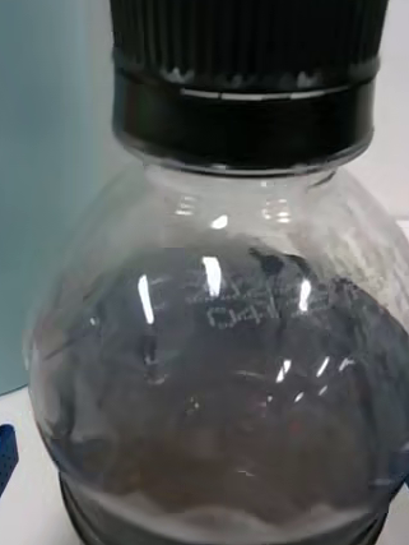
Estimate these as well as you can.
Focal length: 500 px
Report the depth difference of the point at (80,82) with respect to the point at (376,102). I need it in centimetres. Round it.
approximately -11 cm
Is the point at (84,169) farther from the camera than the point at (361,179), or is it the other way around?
the point at (361,179)
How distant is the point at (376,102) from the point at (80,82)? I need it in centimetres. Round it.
approximately 19 cm
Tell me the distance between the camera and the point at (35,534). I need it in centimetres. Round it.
approximately 18 cm
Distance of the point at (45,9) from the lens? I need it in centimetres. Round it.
approximately 17 cm
